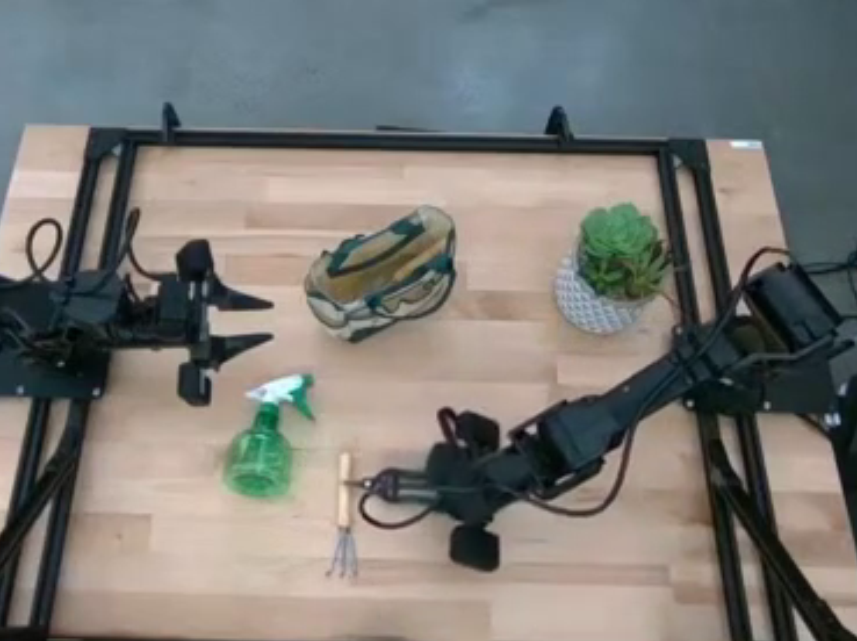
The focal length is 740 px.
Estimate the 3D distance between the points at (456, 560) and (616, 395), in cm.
27.6
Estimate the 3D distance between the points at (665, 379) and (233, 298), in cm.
47.9
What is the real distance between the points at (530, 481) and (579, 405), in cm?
9.9
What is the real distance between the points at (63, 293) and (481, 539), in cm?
53.8
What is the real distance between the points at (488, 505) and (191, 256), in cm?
43.6
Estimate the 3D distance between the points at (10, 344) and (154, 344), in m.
0.205
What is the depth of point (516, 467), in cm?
77.1
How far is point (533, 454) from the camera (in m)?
0.782
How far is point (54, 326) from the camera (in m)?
0.835
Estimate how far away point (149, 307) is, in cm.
84.6
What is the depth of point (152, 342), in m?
0.848
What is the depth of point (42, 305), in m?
0.835
